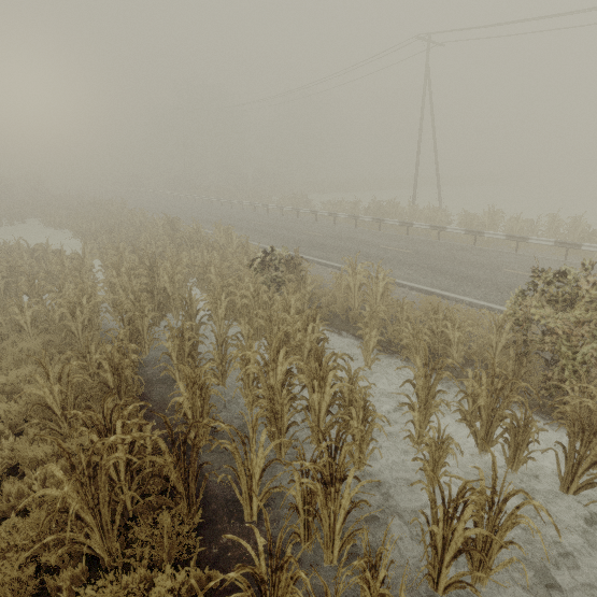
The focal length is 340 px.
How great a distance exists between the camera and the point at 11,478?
571cm

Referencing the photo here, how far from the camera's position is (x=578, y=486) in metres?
5.07

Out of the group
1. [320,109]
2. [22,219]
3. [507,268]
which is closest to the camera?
[507,268]

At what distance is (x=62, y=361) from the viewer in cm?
871

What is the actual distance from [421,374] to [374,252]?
10.9 metres

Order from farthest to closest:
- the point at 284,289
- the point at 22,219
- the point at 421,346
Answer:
the point at 22,219
the point at 284,289
the point at 421,346

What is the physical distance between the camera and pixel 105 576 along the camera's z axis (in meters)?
4.14

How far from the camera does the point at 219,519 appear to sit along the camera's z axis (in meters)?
5.10

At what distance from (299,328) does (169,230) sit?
1329cm

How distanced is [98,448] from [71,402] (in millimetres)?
2132

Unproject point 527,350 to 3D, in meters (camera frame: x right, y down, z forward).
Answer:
(4.35, 0.96, 6.44)

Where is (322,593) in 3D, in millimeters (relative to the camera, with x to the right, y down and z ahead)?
(289, 3456, 4248)

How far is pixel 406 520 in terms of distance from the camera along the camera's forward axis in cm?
506

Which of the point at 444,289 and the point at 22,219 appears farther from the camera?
the point at 22,219

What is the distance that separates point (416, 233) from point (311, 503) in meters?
19.3

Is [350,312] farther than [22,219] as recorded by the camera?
No

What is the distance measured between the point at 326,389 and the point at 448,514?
2484 millimetres

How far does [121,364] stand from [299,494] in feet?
15.1

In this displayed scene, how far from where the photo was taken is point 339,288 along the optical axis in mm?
10712

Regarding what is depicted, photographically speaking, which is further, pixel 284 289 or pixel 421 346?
pixel 284 289
